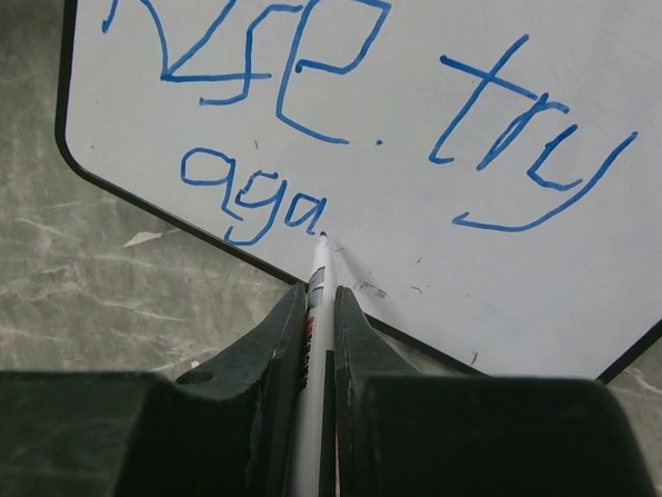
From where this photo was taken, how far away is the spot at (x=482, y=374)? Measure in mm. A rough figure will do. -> Maybe 223 mm.
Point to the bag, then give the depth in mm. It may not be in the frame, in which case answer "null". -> null
